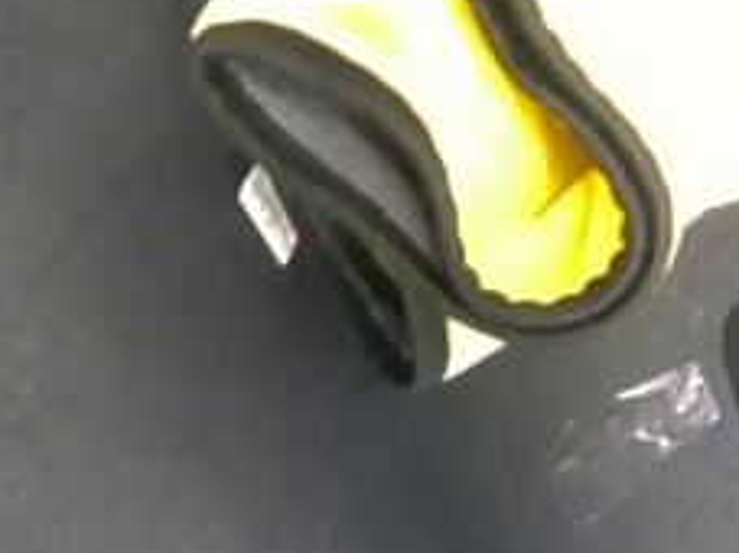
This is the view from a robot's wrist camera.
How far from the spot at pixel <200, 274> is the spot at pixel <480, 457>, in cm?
10.4 centimetres

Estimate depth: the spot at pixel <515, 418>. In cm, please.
32.3 centimetres

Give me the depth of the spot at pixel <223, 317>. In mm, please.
283 millimetres

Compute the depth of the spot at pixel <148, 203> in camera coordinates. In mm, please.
271 millimetres

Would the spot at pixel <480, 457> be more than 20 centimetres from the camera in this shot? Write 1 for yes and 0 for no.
1

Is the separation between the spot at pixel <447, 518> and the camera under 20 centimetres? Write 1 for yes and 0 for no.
0

